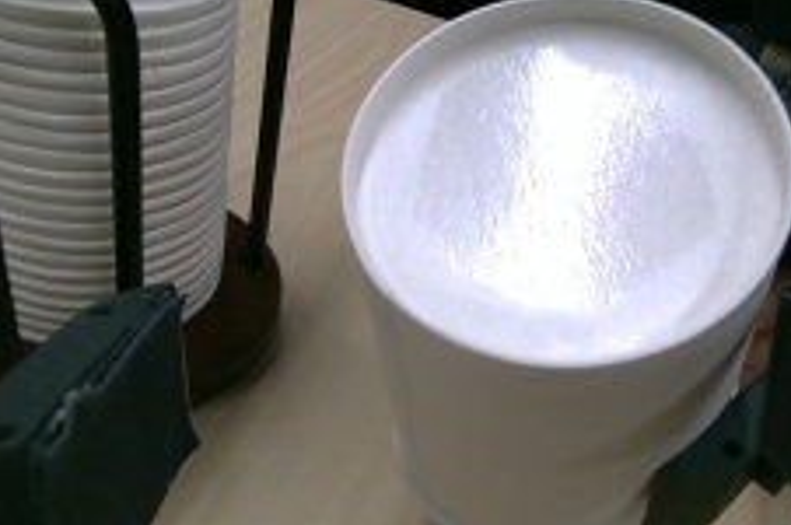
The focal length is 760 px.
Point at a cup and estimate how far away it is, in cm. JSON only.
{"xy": [568, 176], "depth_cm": 9.3}
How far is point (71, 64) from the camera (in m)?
0.162
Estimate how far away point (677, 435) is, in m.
0.110
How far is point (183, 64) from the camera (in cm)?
17.7
